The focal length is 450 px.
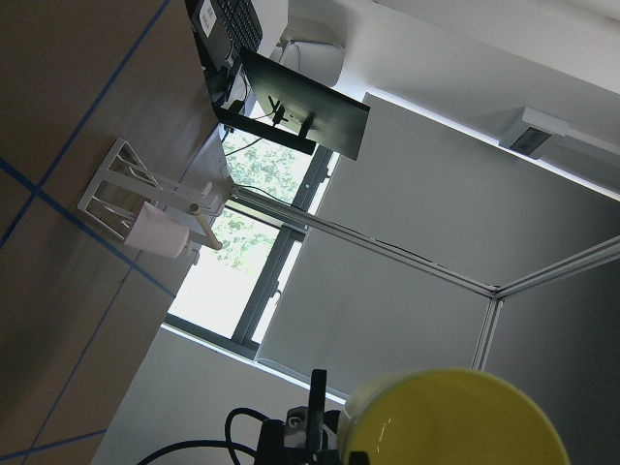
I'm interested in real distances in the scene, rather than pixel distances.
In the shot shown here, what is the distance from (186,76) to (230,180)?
1.842ft

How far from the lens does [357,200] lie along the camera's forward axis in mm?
2695

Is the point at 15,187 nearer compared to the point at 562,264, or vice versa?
the point at 15,187

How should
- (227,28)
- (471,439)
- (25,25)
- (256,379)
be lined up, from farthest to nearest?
1. (256,379)
2. (227,28)
3. (25,25)
4. (471,439)

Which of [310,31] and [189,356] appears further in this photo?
[310,31]

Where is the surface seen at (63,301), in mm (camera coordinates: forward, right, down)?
(766, -421, 114)

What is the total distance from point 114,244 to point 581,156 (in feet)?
8.515

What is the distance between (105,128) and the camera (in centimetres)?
68.7

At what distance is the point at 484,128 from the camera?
105.69 inches

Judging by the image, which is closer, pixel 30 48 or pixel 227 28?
pixel 30 48

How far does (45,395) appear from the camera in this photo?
83.0 cm

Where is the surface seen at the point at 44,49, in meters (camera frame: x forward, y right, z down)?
(0.515, -0.306, -0.213)

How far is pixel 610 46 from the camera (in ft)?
6.998

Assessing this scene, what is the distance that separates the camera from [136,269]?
1.006m

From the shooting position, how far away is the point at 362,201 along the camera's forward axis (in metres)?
2.694

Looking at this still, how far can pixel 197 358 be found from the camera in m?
2.347

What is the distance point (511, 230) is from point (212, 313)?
73.54 inches

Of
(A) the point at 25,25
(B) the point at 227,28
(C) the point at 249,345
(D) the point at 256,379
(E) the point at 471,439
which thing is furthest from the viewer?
(C) the point at 249,345

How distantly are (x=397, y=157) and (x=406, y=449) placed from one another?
2.603 m

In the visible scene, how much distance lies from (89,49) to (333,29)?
6.813 feet

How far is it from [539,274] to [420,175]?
163.8 centimetres

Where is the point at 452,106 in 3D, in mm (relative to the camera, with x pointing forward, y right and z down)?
(2615, 827, -749)

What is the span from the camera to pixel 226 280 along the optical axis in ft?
9.197
